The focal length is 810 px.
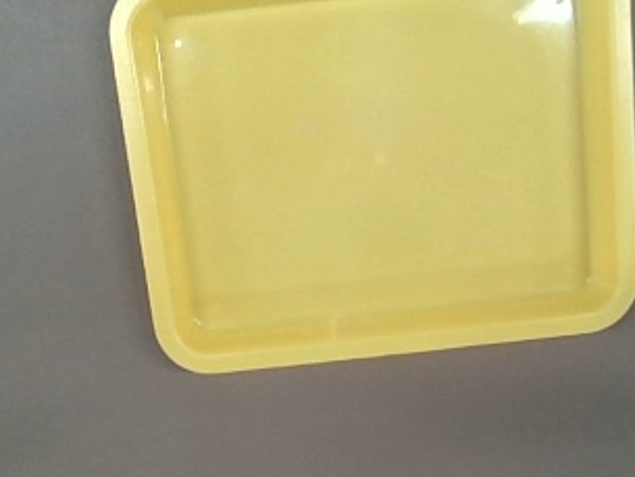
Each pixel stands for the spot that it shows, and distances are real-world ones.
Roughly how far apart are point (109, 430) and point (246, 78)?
273mm

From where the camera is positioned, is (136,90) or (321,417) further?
(321,417)

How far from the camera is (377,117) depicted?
21.88 inches

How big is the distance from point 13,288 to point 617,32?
0.445 m

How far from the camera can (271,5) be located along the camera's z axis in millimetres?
544

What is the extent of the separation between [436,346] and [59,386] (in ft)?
0.899

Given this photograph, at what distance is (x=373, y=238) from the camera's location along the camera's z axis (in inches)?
22.36

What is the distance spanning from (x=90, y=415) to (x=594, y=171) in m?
0.399

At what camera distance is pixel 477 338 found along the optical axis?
0.554m

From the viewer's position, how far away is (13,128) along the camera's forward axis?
557mm

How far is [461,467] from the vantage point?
591mm

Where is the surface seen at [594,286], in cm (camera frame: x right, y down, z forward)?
(19.5, 3.4, 56.5)

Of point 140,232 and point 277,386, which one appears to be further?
point 277,386

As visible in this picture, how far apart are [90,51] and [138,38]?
0.043m

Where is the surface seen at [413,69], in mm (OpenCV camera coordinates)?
(65, -113, 551)

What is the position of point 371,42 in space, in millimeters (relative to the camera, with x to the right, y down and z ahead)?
(36, -131, 549)

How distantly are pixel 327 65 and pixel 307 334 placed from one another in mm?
185

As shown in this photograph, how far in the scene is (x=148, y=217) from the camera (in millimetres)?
538

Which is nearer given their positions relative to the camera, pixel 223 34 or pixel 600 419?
pixel 223 34

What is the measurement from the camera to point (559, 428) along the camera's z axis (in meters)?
0.588

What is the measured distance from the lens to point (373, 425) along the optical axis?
1.925 feet
